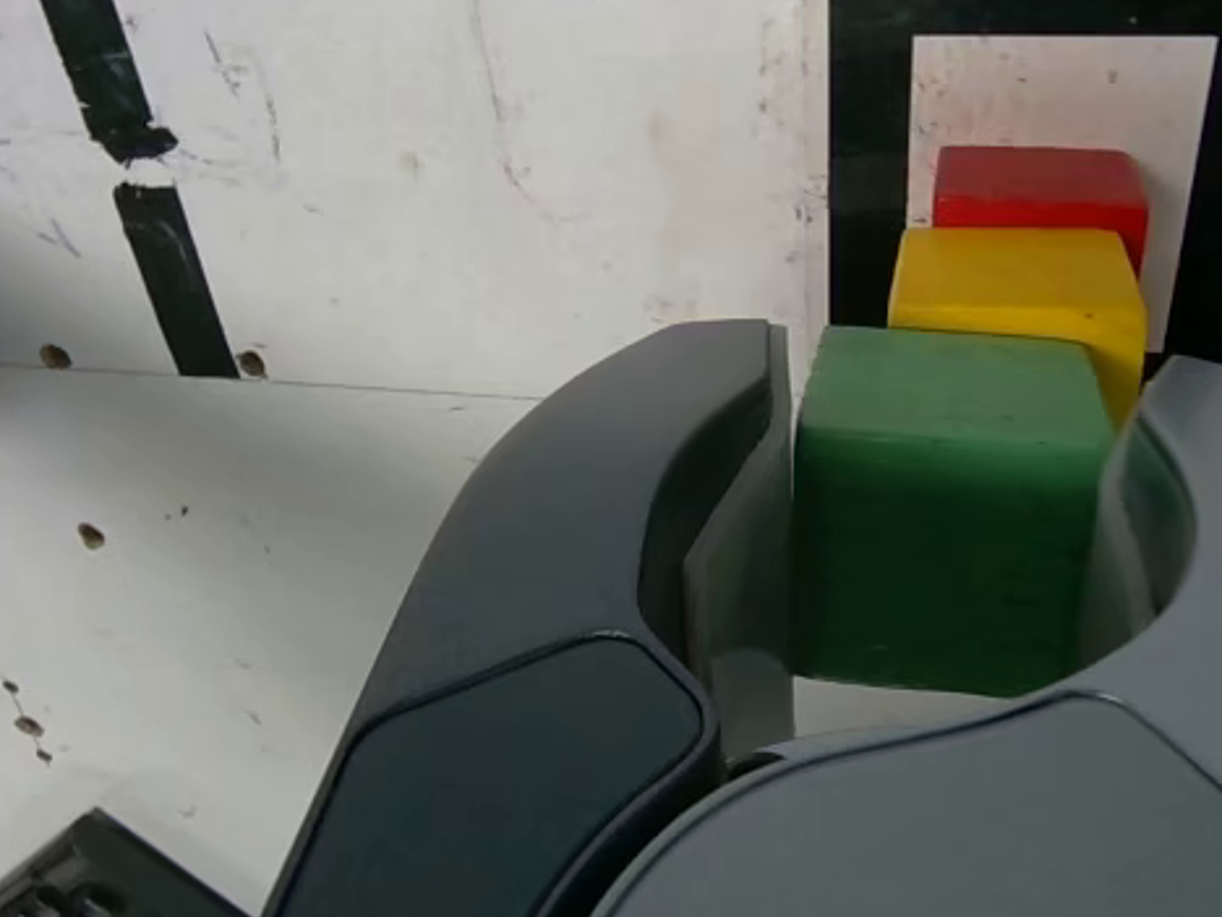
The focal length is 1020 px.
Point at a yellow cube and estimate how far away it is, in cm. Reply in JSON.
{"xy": [1032, 283], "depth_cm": 16.4}
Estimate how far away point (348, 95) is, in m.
0.240
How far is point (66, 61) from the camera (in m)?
0.248
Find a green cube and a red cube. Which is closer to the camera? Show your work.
Green cube: at (951, 448), depth ≈ 11.8 cm
Red cube: at (990, 186), depth ≈ 19.9 cm
Depths: 11.8 < 19.9
Closer to the camera: green cube
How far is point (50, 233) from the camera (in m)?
0.274
